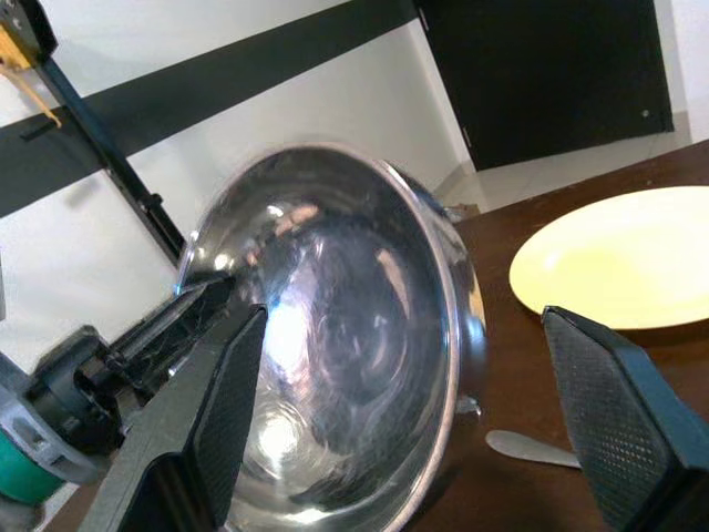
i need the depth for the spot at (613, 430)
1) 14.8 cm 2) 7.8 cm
2
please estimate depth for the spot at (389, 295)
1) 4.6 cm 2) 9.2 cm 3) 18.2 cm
3
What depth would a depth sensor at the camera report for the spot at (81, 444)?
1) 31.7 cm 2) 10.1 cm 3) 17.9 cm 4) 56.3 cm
3
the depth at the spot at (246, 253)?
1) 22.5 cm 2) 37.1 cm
1
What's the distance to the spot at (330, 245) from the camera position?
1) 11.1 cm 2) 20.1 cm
2
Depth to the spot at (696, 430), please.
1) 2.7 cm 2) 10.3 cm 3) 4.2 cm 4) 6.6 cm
4
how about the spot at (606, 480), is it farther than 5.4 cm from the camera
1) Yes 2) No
1
